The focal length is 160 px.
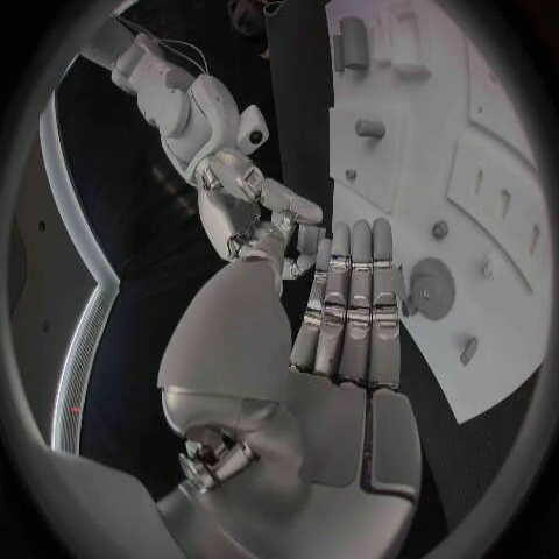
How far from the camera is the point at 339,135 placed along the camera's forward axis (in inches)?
7.92

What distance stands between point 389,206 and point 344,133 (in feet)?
0.372

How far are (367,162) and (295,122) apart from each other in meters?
0.297

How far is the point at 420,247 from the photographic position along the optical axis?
14.2 cm

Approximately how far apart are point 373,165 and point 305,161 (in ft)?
0.865

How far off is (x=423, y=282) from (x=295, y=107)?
427 mm

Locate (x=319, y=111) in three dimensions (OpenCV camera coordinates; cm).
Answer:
(7.5, -27.2, 24.1)

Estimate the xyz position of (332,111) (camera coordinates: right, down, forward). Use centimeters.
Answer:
(8.1, -22.0, 19.1)

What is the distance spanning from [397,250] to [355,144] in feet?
0.434

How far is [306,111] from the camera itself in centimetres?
27.9

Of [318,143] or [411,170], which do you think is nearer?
[411,170]

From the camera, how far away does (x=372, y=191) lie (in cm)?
18.5

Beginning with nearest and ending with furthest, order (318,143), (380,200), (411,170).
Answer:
(411,170) < (380,200) < (318,143)

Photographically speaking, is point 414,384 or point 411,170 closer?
point 411,170

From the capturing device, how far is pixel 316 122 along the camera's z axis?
26.7cm

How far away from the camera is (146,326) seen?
87.4 cm

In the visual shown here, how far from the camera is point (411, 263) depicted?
0.162 metres

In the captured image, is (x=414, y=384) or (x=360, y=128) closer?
(x=360, y=128)

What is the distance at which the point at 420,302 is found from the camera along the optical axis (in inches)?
5.52

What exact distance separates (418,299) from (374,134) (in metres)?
0.160

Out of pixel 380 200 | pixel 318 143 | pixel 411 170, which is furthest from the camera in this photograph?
pixel 318 143

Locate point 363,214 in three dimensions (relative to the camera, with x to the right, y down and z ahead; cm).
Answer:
(13.5, -8.7, 23.3)

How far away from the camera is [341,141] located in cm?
20.2
